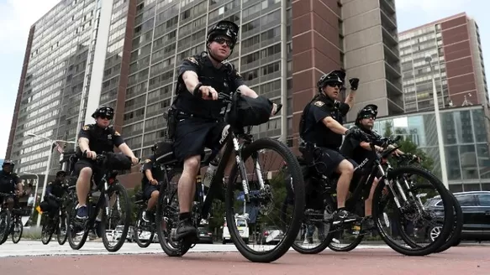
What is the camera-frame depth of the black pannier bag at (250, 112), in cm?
302.1
